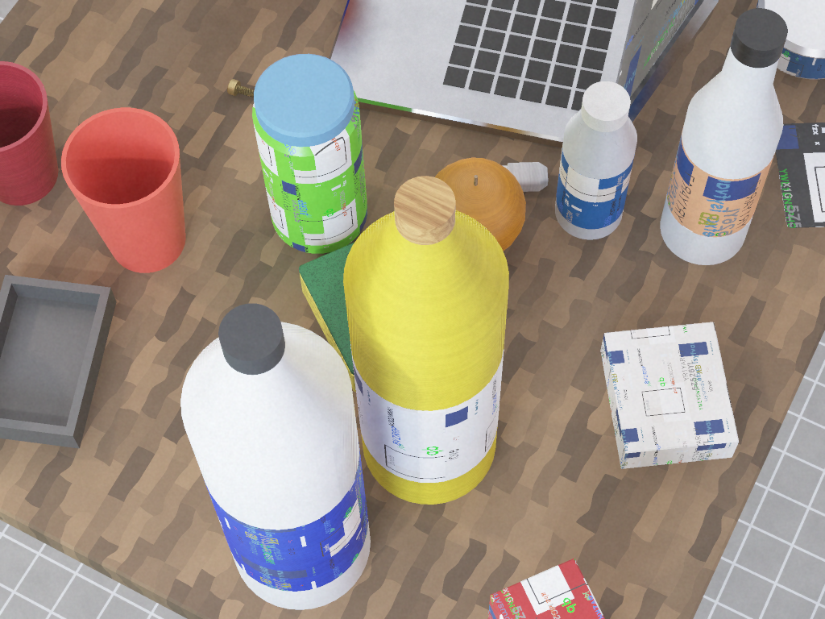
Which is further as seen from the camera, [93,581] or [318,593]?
[93,581]

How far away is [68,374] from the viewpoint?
3.559 feet

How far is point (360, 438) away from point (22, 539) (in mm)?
919

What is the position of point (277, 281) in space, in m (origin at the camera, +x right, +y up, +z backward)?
(-0.094, 0.019, -1.117)

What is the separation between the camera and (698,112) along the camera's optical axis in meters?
0.995

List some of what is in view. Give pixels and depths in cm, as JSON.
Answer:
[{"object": "jar", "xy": [311, 152], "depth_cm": 100.6}, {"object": "cup", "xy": [128, 173], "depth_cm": 110.6}]

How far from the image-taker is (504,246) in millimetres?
1092

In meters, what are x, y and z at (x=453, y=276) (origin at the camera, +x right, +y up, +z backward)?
(0.020, 0.017, -0.812)

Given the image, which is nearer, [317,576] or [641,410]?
[317,576]

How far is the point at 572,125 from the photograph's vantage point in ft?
3.426

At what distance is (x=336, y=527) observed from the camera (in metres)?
0.907

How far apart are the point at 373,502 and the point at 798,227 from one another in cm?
35.8

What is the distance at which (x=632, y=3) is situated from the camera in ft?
3.949

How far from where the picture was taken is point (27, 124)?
1.146 meters

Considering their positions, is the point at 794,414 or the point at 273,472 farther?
the point at 794,414

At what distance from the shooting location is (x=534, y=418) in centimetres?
106.8

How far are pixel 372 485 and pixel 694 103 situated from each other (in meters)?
0.319

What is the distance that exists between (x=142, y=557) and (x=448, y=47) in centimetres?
43.4
